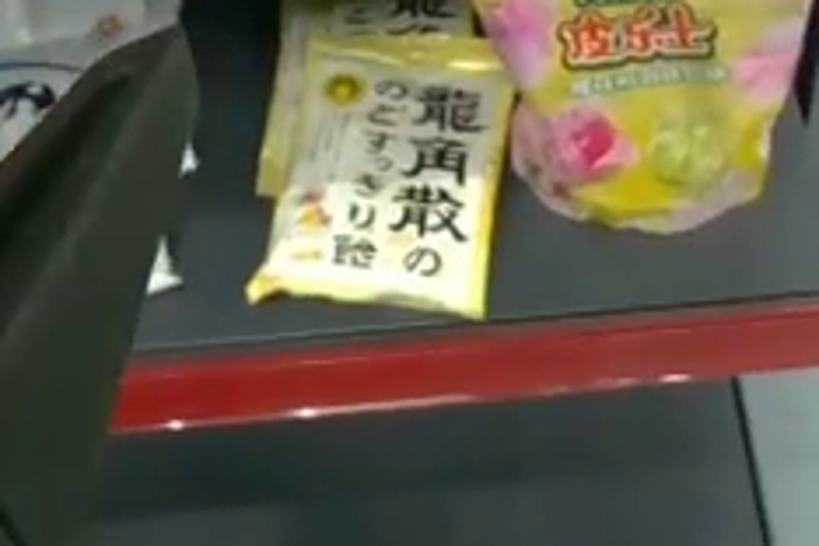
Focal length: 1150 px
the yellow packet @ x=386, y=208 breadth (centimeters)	12.0
